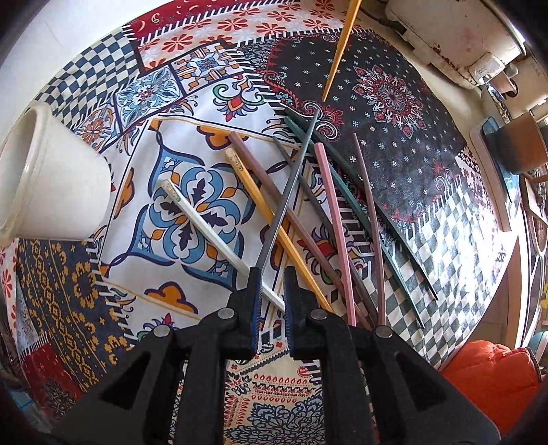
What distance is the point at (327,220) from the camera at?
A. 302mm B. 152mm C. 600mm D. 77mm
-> B
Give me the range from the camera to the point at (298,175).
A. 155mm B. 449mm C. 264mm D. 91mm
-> A
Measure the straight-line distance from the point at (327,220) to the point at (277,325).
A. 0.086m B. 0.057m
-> A
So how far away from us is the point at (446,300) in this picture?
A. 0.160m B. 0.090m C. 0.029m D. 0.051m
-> A
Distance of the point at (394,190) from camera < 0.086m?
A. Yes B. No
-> B
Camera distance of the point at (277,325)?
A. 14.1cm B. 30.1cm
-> A
